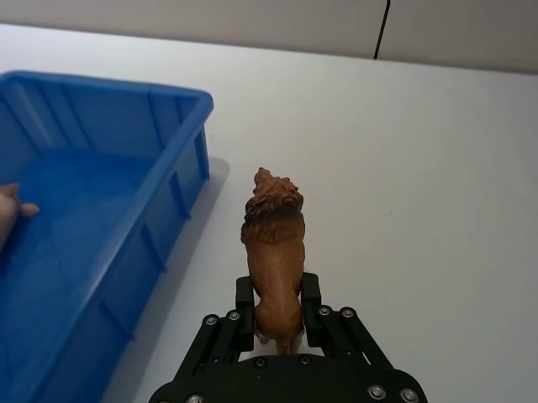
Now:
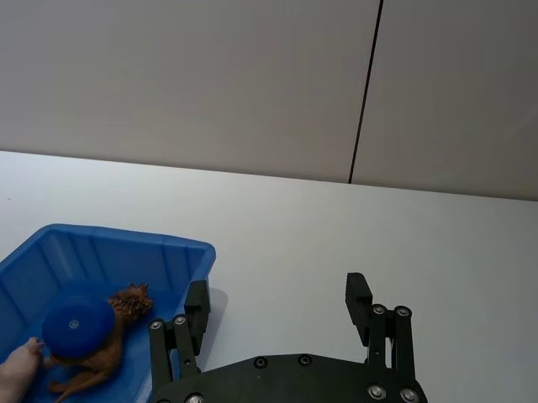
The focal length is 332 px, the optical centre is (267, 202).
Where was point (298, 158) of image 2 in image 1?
[314, 25]
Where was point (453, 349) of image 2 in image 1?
[490, 222]
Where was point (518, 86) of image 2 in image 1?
out of view
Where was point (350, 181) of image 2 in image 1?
[375, 56]
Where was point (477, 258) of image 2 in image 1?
[525, 133]
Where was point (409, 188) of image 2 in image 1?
[446, 65]
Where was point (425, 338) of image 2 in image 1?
[458, 211]
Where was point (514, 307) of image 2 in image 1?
out of view
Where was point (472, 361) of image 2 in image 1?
[512, 234]
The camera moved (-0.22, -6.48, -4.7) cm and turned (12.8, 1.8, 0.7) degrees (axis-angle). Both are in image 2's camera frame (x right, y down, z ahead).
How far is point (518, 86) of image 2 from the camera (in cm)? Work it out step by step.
Match in image 1: out of view, so can't triangulate
Depth: about 42.4 cm
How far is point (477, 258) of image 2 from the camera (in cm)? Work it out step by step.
Match in image 1: (525, 133)
Lens distortion: small
Without the rotation = (525, 133) rotated by (-12.8, -1.8, -0.7) degrees = (503, 206)
Parallax in y = 206 - 258 = -52 px
Pixels from centre = 206 - 202 = 4 px
Depth = (focal length * move down - pixels from centre * move ahead) / parallax = (332 * (-6.48) - 4 * (-4.7)) / (-52) = (-2151.36 - (-18.8)) / (-52) = -2132.56 / (-52) = 41.0 cm
